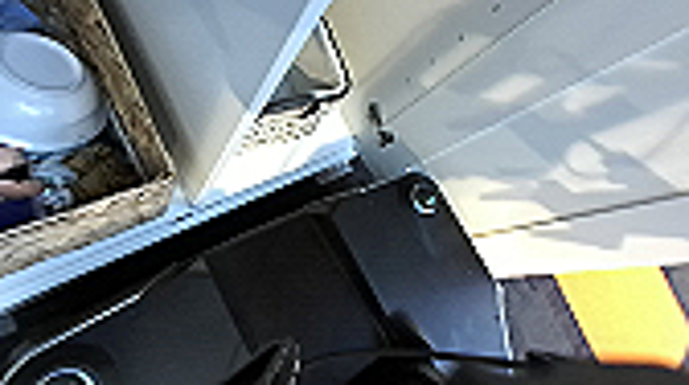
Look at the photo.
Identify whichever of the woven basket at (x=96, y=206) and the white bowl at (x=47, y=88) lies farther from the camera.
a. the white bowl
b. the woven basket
a
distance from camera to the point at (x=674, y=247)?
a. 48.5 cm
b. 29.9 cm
a
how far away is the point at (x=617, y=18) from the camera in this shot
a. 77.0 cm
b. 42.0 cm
b
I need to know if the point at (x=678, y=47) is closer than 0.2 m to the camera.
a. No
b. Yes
a
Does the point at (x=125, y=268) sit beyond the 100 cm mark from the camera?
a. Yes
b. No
b
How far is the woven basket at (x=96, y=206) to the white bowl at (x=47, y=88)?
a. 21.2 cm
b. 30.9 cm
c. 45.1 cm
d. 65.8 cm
a
